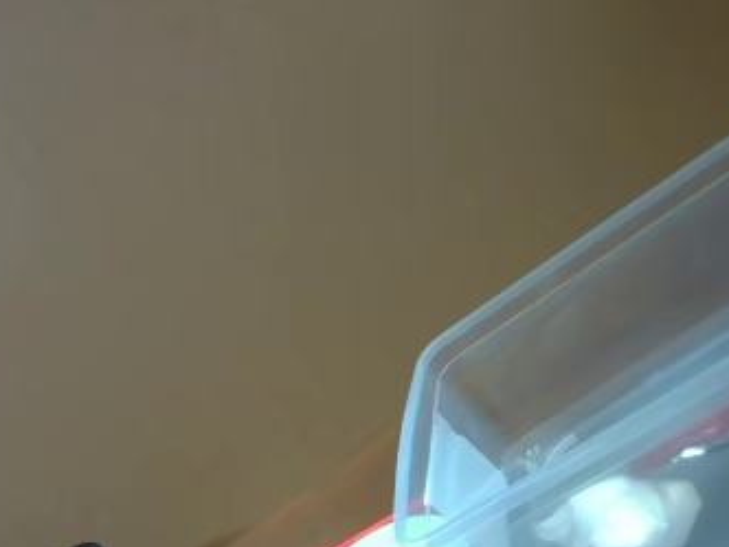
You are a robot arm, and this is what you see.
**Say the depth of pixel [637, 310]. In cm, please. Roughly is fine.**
41 cm.

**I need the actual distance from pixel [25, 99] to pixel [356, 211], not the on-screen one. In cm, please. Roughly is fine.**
26 cm.

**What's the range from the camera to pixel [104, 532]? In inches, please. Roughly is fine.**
28 in.

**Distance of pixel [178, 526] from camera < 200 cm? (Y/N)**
Y.

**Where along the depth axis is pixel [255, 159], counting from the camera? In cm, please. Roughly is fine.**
58 cm.

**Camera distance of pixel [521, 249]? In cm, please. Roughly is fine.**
59 cm.

